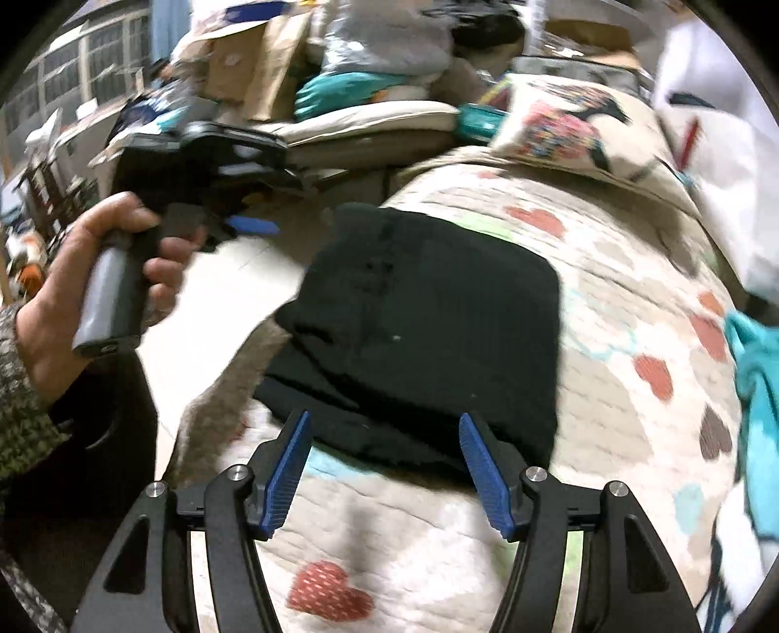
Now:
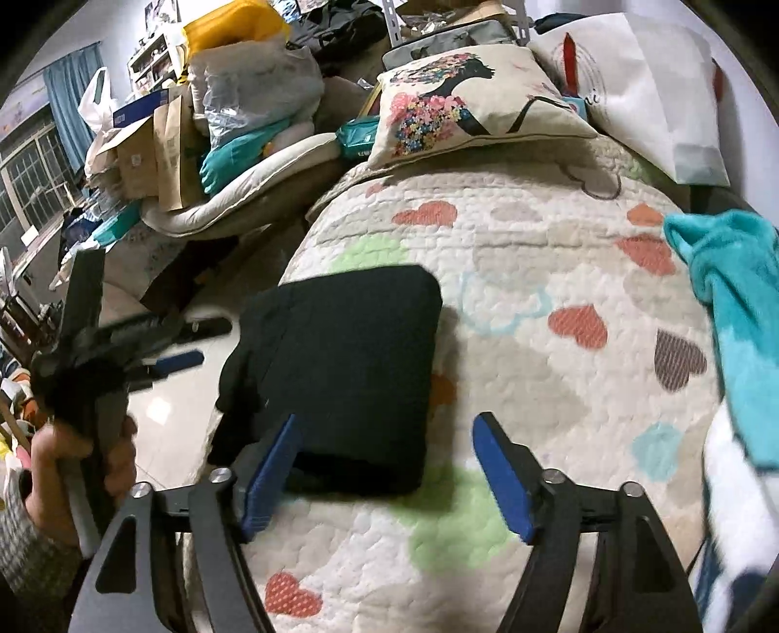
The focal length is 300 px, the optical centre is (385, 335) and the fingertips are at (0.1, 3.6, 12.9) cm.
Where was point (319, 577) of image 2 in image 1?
[379, 576]
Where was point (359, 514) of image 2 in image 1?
[446, 506]
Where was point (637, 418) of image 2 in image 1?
[681, 474]
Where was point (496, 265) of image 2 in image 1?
[596, 293]
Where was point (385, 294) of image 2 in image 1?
[514, 272]
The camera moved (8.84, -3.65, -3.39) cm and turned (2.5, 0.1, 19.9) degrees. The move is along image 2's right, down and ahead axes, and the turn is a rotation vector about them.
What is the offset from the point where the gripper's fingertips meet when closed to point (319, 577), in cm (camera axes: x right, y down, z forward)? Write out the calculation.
Same point in image 1: (379, 576)
Lens distortion: too large to triangulate
Depth ≈ 15.4 cm
Right of the camera ≈ -4.6 cm
Down from the camera ≈ 16.8 cm
From the fingertips = (right, down, depth) − fingertips = (-4.6, 16.8, 15.4) − (0.1, 3.6, 12.9) = (-4.7, 13.2, 2.5) cm
Would closing now pinch that exact spot? no
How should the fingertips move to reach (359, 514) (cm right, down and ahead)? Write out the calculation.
Same point in image 1: (446, 506)
Lens distortion: too large to triangulate
Depth ≈ 18.5 cm
Right of the camera ≈ -1.9 cm
Down from the camera ≈ 12.7 cm
From the fingertips = (right, down, depth) − fingertips = (-1.9, 12.7, 18.5) − (0.1, 3.6, 12.9) = (-2.0, 9.1, 5.6) cm
Would closing now pinch that exact spot? no
